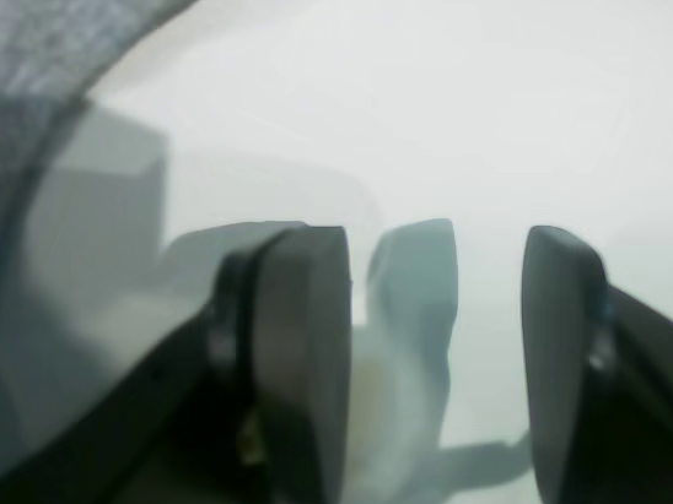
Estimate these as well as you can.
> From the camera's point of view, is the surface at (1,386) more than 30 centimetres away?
no
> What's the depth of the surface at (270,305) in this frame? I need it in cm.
Estimated at 8 centimetres.
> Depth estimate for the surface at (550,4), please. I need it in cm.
That's 12 centimetres.
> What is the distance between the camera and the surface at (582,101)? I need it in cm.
The camera is 13 centimetres from the surface at (582,101).
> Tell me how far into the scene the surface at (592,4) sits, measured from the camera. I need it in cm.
Its depth is about 12 centimetres.
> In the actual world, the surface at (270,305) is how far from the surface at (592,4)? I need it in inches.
They're about 3 inches apart.
